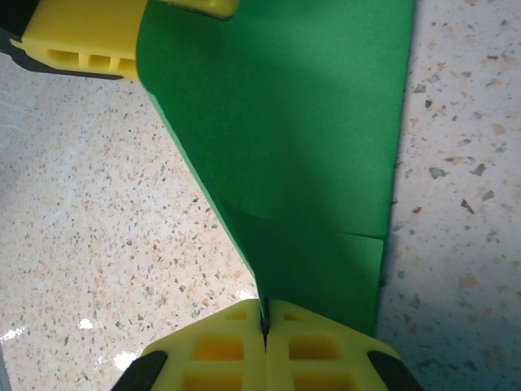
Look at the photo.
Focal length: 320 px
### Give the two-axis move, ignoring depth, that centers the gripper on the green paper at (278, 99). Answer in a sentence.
Lining up the fingers on the green paper at (278, 99) means moving them 0.004 m to the right and 0.054 m up.

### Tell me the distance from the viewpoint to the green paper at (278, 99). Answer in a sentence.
In camera coordinates, the green paper at (278, 99) has a depth of 0.113 m.

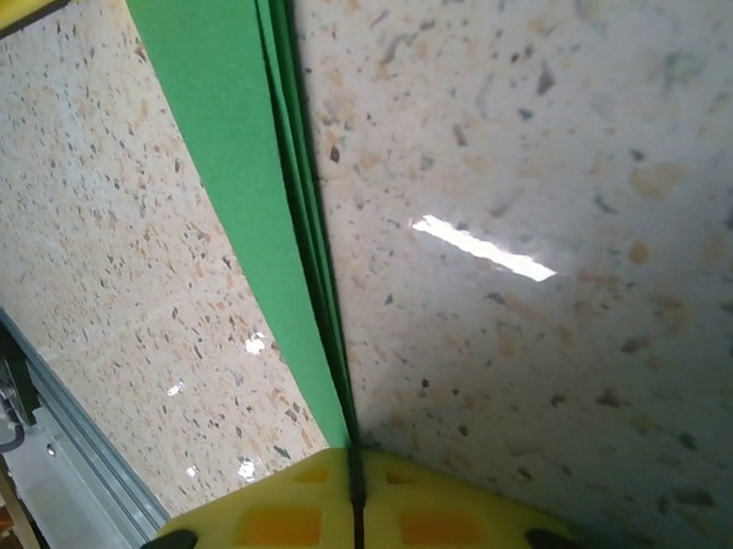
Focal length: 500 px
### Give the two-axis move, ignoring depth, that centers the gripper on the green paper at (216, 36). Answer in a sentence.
Lining up the fingers on the green paper at (216, 36) means moving them 0.022 m to the left and 0.074 m up.

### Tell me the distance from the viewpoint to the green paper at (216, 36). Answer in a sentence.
In camera coordinates, the green paper at (216, 36) has a depth of 0.076 m.

